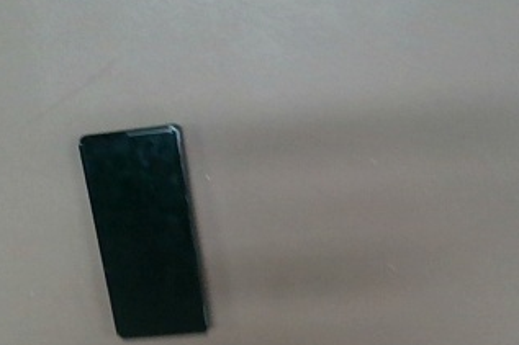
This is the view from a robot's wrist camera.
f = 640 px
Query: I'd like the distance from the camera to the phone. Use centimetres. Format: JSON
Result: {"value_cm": 46.4}
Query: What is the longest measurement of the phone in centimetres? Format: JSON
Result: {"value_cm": 15.6}
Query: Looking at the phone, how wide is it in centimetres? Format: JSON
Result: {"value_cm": 7.4}
